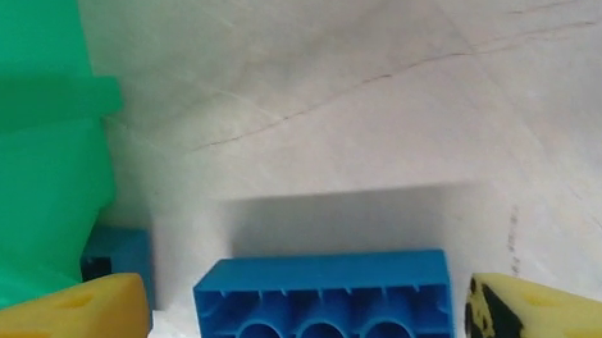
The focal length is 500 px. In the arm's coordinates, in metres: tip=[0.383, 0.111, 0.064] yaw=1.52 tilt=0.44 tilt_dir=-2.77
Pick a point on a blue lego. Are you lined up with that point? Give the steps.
Blue lego: pixel (347, 327)
Where the gripper would land: (338, 222)
Offset right in the picture ≈ 0.004 m
Offset up in the picture ≈ -0.020 m
Picture right, in the arm's axes = (cos(yaw), sin(yaw)) = (cos(1.52), sin(1.52)) = (0.051, 0.999)
Picture up, in the arm's axes = (-sin(yaw), cos(yaw)) = (-0.999, 0.051)
Move = offset right × picture right + offset up × picture up = 0.004 × (0.051, 0.999) + (-0.020) × (-0.999, 0.051) = (0.020, 0.003) m
New position = tip + move = (0.383, 0.111) + (0.020, 0.003) = (0.403, 0.114) m
Distance to move = √(0.020² + 0.003²) = 0.02022 m
Lined up (within 0.02 m)? 0.02022 ≥ 0.02, so no
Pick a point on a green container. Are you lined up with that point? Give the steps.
Green container: pixel (3, 173)
Where the gripper would land: (338, 222)
Offset right in the picture ≈ -0.064 m
Offset up in the picture ≈ 0.023 m
Picture right, in the arm's axes = (cos(yaw), sin(yaw)) = (cos(1.52), sin(1.52)) = (0.051, 0.999)
Picture up, in the arm's axes = (-sin(yaw), cos(yaw)) = (-0.999, 0.051)
Move = offset right × picture right + offset up × picture up = -0.064 × (0.051, 0.999) + 0.023 × (-0.999, 0.051) = (-0.026, -0.063) m
New position = tip + move = (0.383, 0.111) + (-0.026, -0.063) = (0.357, 0.048) m
Distance to move = √((-0.026)² + (-0.063)²) = 0.068 m
Lined up (within 0.02 m)? 0.068 ≥ 0.02, so no
